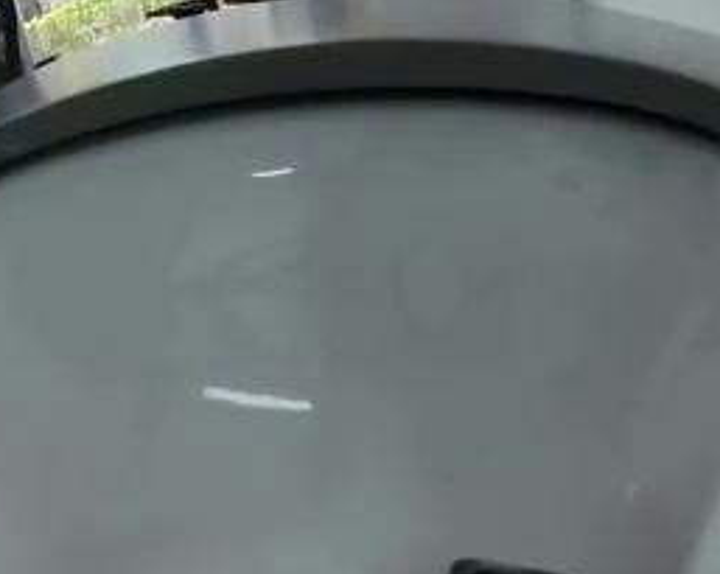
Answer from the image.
Q: So how far is the point at (326, 205) from the spot at pixel (306, 359)? Give it in centimeters.
A: 3.3
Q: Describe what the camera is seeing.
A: A smooth, dull grey surface fills most of the view, with two short bright white streaks on it. A curved grey rim runs across the upper part, and some bright greenery shows in the top left corner. Part of a dark object pokes in at the bottom edge.
Q: How much distance separates the camera from the point at (645, 541)? Give it in centimeters.
A: 6.4
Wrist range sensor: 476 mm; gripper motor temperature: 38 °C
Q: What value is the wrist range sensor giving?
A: The wrist range sensor reads 476 mm.
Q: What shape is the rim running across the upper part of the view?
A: A wide curved arc
